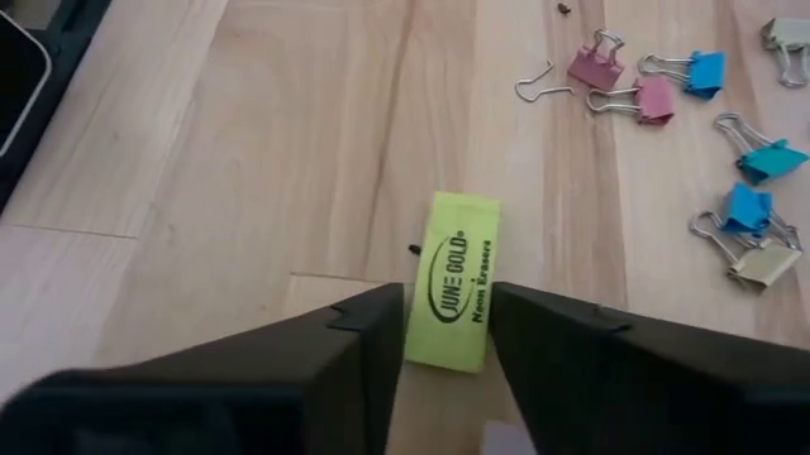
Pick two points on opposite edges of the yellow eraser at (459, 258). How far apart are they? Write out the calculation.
Physical span: about 4.6 cm
Endpoints: (441, 367), (470, 194)
Span in pixels = sqrt((470 - 441)^2 + (367 - 194)^2) = 175 px
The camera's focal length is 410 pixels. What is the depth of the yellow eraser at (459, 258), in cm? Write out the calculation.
Depth = focal length * physical span / span in pixels = 410 * 4.6 / 175 = 10.8 cm
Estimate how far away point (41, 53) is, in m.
0.125
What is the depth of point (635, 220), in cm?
11.5
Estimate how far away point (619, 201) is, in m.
0.117
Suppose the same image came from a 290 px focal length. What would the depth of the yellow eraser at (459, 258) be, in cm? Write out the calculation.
Depth = focal length * physical span / span in pixels = 290 * 4.6 / 175 = 7.6 cm
